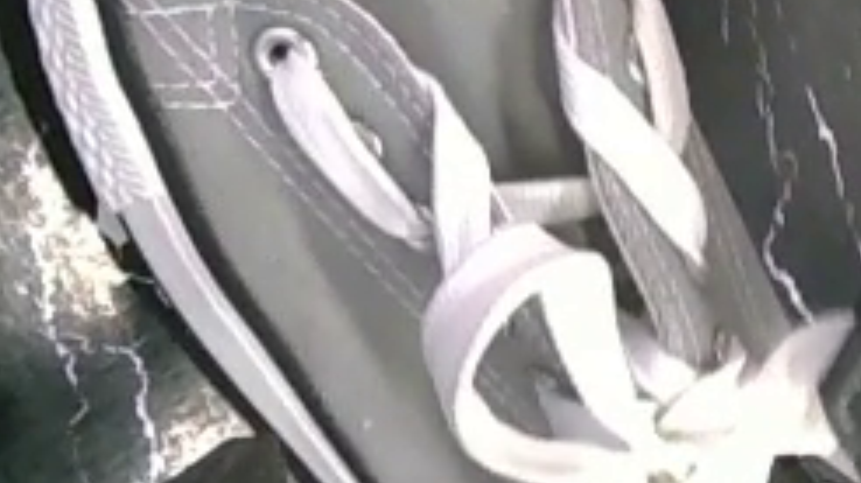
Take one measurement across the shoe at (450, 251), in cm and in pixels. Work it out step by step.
Actual span ≈ 8.3 cm
Opposite edges: (232, 376), (689, 117)
Apparent span = √((689 − 232)² + (376 − 117)²) = 525 px
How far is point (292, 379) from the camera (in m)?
0.22
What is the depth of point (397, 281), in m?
0.21
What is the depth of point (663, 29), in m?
0.21
